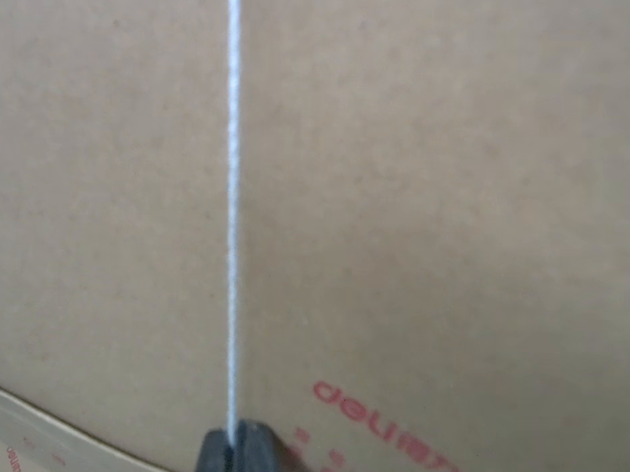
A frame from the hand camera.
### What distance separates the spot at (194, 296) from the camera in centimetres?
8.1

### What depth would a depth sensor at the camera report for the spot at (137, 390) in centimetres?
10.0

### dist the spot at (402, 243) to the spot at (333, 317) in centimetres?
1.7

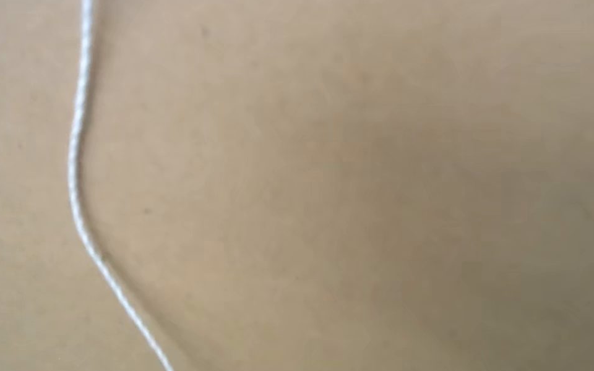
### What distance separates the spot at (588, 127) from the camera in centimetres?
6.3

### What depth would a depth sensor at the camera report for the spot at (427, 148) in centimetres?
6.7

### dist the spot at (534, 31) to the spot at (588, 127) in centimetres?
1.4

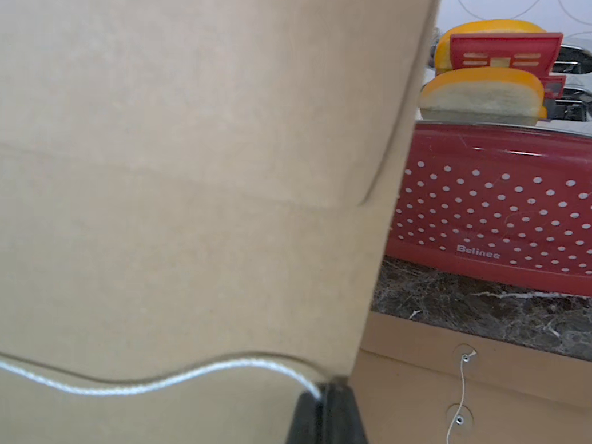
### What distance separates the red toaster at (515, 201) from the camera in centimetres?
32.6

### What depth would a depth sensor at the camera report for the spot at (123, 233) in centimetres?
8.5

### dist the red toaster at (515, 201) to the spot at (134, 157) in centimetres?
33.8

